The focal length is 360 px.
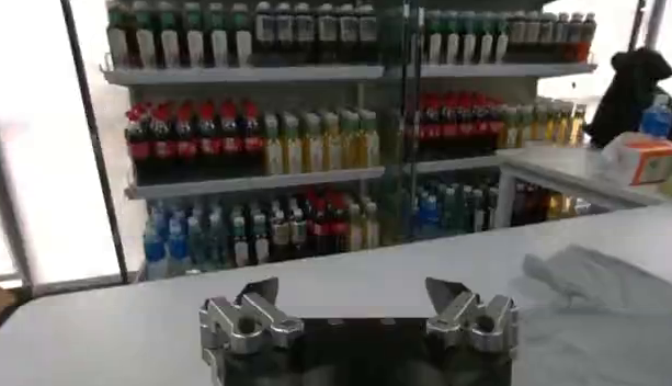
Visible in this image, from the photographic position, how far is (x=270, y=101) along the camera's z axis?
5.022 feet

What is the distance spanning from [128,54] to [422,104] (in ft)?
3.377

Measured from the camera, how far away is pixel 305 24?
3.948ft

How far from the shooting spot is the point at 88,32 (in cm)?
138.1

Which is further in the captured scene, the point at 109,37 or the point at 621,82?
the point at 621,82

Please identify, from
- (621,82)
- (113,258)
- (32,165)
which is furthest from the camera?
(113,258)

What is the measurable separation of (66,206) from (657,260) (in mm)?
2097

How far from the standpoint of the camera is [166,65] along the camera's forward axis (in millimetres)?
1124

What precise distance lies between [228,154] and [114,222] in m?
0.400

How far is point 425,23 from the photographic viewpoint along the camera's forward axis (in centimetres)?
131.6

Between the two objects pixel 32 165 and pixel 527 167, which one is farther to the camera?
pixel 32 165

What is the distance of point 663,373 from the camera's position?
0.339 metres

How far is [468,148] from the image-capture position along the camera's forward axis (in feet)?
4.872

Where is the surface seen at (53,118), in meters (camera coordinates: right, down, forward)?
(-1.246, -0.326, 1.573)

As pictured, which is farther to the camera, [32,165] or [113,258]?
[113,258]

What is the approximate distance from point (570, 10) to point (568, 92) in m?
0.696

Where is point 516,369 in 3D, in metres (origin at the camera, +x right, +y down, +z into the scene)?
(0.174, 0.169, 0.345)

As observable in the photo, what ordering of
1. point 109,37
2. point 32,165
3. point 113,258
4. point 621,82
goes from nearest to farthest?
point 109,37
point 621,82
point 32,165
point 113,258

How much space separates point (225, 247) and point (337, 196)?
454mm

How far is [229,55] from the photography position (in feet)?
3.839

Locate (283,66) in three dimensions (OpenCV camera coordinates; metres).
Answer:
(-0.179, -0.429, 1.229)

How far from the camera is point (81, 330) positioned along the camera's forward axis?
402 millimetres

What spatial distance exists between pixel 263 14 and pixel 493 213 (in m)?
1.194
